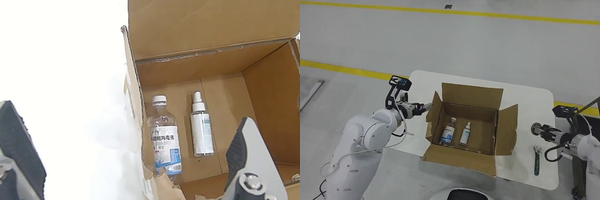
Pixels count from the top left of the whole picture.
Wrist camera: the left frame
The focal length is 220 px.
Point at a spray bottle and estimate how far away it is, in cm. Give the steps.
Location: (201, 133)
Edges: (197, 91), (204, 156)
Size in the image = √((204 − 197)² + (156 − 91)²) = 65 px
Real size ≈ 14.0 cm
Depth = focal length × real size / size in the image = 220 × 14.0 / 65 = 47.4 cm
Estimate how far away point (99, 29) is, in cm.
52.2
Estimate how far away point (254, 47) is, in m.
0.381
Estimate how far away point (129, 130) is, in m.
0.485
